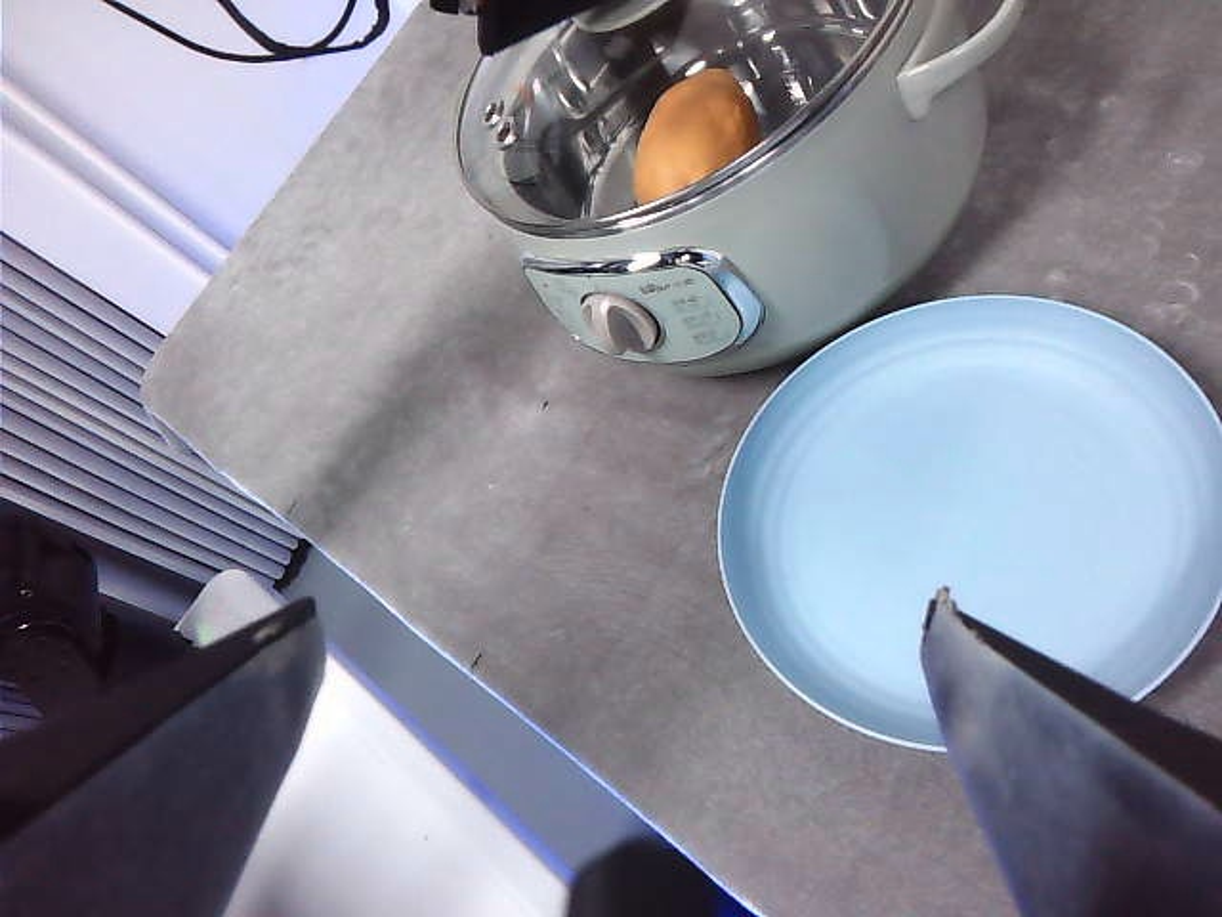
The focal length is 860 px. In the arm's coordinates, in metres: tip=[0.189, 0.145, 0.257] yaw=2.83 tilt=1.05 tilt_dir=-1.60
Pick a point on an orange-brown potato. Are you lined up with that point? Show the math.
Orange-brown potato: at (692, 130)
Going straight down, the gripper lands at: (918, 879)
Error right in the image ≈ -0.026 m
Error up in the image ≈ 0.309 m
Image right, in the arm's axes = (cos(yaw), sin(yaw)) = (cos(2.83), sin(2.83)) = (-0.952, 0.307)
Image up, in the arm's axes = (-sin(yaw), cos(yaw)) = (-0.307, -0.952)
Move = error right × image right + error up × image up = -0.026 × (-0.952, 0.307) + 0.309 × (-0.307, -0.952) = (-0.070, -0.302) m
Target = tip + move = (0.189, 0.145) + (-0.070, -0.302) = (0.119, -0.157) m
Length of the move = √((-0.070)² + (-0.302)²) = 0.310 m
Lined up (within 0.02 m)? 0.310 ≥ 0.02, so no
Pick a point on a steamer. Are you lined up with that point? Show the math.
Steamer: at (802, 230)
Going straight down, the gripper lands at: (918, 879)
Error right in the image ≈ 0.016 m (measured parallel to the ground, though from here the point appears left of the landing spot)
Error up in the image ≈ 0.232 m
Image right, in the arm's axes = (cos(yaw), sin(yaw)) = (cos(2.83), sin(2.83)) = (-0.952, 0.307)
Image up, in the arm's axes = (-sin(yaw), cos(yaw)) = (-0.307, -0.952)
Move = error right × image right + error up × image up = 0.016 × (-0.952, 0.307) + 0.232 × (-0.307, -0.952) = (-0.086, -0.216) m
Target = tip + move = (0.189, 0.145) + (-0.086, -0.216) = (0.103, -0.071) m
Length of the move = √((-0.086)² + (-0.216)²) = 0.232 m
Lined up (within 0.02 m)? 0.232 ≥ 0.02, so no
